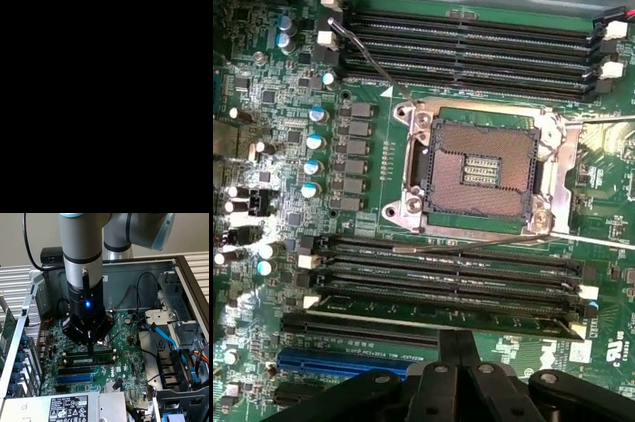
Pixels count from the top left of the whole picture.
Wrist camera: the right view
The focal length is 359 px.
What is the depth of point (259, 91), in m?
0.200
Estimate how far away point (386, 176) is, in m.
0.200
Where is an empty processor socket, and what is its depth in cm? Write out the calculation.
Pixel: (481, 172)
Edge pixels: (431, 164), (533, 174)
Size in the image = √((533 − 431)² + (174 − 164)²) = 102 px
Physical size ≈ 5.6 cm
Distance from the camera = focal length × physical size / size in the image = 359 × 5.6 / 102 = 19.7 cm
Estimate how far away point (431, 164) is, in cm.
19.6
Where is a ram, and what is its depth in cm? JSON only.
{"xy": [439, 305], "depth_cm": 19.8}
